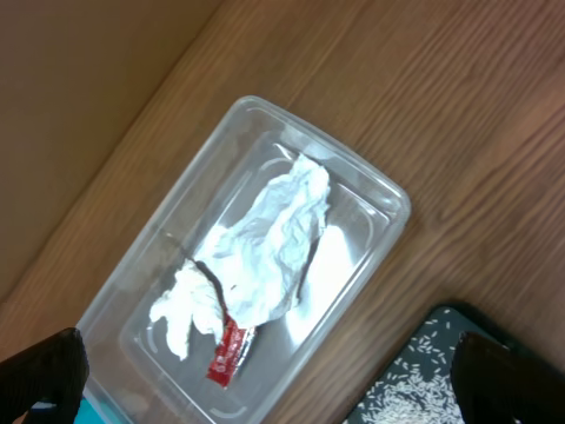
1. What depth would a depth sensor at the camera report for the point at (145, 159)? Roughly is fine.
~49cm
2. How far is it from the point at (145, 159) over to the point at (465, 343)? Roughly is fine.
~47cm
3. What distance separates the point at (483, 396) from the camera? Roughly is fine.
~8cm
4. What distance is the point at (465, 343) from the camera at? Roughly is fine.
~9cm
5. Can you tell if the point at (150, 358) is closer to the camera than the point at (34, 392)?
No
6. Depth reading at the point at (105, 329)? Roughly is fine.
~40cm
